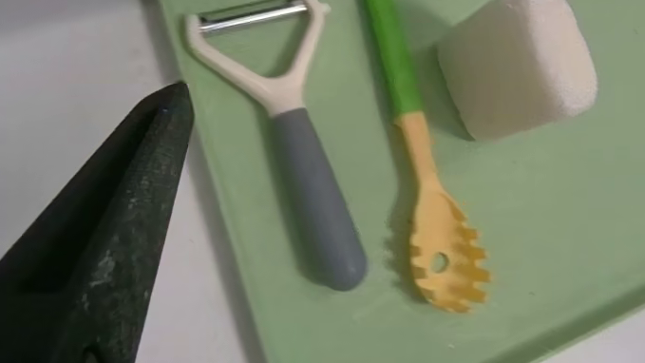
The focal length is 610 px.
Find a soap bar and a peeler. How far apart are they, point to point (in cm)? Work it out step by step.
Soap bar: pixel (517, 66), depth ≈ 26.3 cm
Peeler: pixel (322, 213), depth ≈ 27.4 cm
Gap in the image plane ≈ 10.6 cm
Depth gap = 27.4 - 26.3 = 1.1 cm
Distance = √(gap in the image plane² + depth gap²) = √(10.6² + 1.1²) = 10.7 cm
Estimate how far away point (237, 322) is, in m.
0.275
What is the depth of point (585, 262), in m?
0.337
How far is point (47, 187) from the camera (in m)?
0.259
